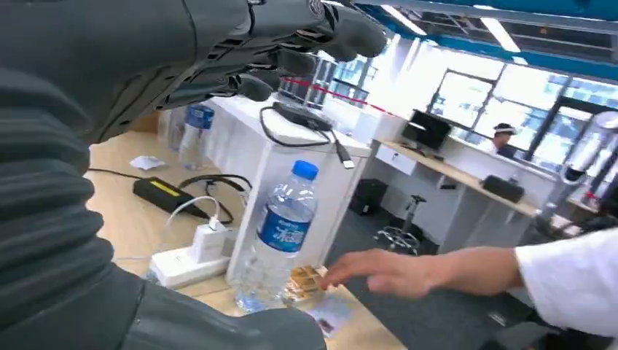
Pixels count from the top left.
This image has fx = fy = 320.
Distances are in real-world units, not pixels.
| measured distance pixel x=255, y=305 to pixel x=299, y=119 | 27 centimetres |
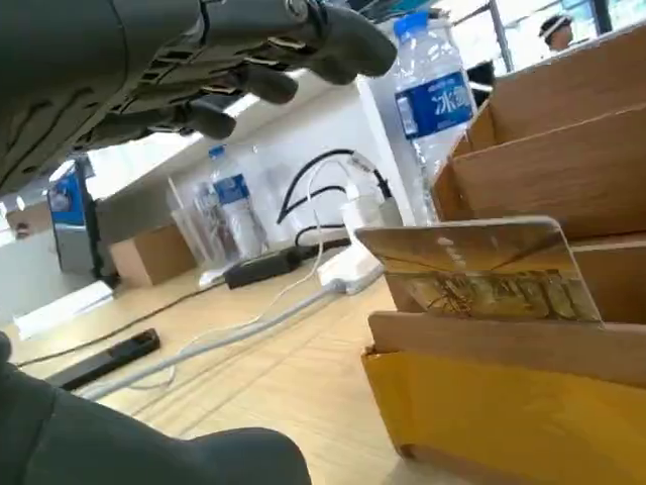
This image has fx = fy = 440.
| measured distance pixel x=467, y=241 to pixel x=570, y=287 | 3 centimetres |
